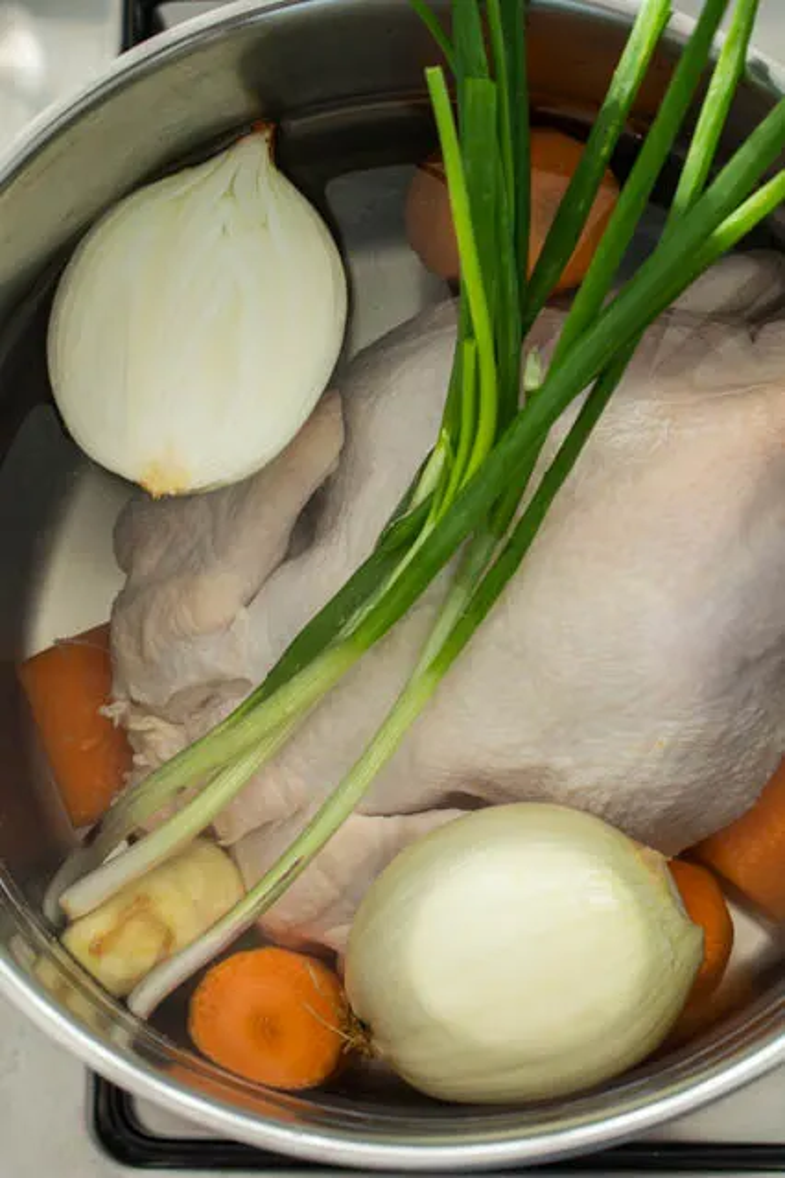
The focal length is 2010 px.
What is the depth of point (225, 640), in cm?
54.1
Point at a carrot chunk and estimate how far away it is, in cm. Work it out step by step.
Pixel: (78, 721)
Opposite edges: (65, 640), (94, 821)
Size in the image = √((94 - 65)² + (821 - 640)²) = 183 px
True size ≈ 5.1 cm
Depth = focal length × true size / size in the image = 2010 × 5.1 / 183 = 56.0 cm
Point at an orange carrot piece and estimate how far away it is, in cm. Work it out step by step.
Pixel: (542, 209)
Opposite edges: (406, 223), (618, 192)
Size in the image = √((618 - 406)² + (223 - 192)²) = 214 px
True size ≈ 5.9 cm
Depth = focal length × true size / size in the image = 2010 × 5.9 / 214 = 55.4 cm
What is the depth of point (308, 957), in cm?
54.2
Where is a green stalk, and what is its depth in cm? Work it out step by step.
Pixel: (467, 264)
Opposite edges: (437, 69), (481, 459)
Size in the image = √((481 - 437)² + (459 - 69)²) = 392 px
True size ≈ 9.0 cm
Depth = focal length × true size / size in the image = 2010 × 9.0 / 392 = 46.1 cm
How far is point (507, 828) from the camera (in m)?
0.508
